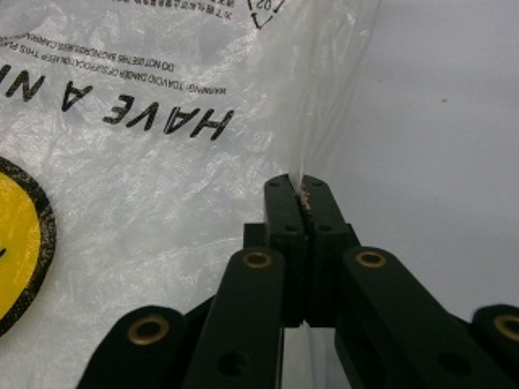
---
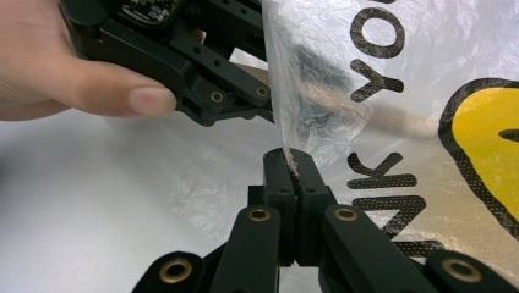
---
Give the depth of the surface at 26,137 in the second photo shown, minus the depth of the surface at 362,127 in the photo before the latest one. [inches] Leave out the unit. 4.1
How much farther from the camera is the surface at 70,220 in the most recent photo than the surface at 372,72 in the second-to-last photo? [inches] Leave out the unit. 1.7
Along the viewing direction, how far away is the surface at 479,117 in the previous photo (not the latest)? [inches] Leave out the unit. 5.5
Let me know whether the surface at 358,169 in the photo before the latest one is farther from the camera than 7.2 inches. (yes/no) No.
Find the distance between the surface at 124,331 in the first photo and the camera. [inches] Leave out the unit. 2.4
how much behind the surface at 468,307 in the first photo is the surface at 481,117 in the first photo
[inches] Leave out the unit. 1.2
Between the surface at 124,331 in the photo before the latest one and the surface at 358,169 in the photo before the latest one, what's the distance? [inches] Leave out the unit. 4.0
